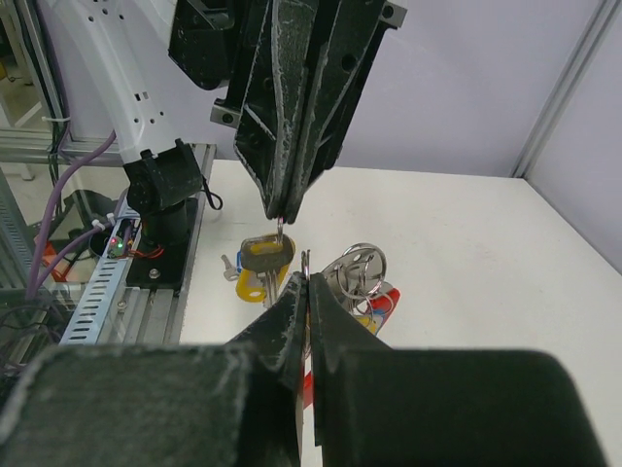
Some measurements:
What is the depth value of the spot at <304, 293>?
122 millimeters
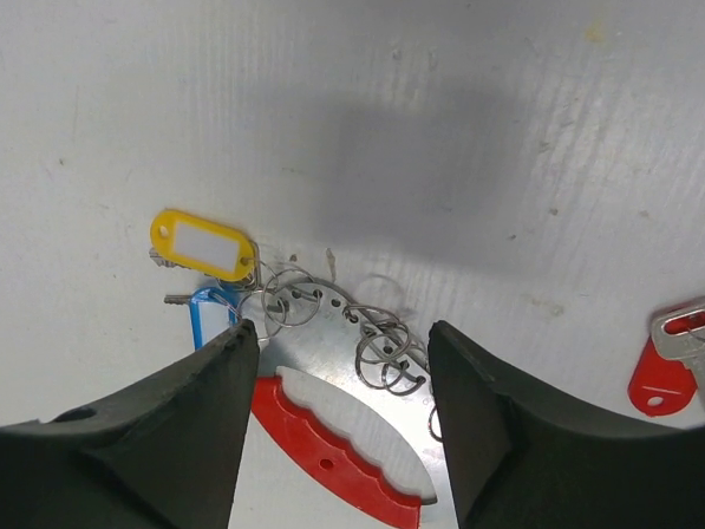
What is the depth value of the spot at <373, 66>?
158 millimeters
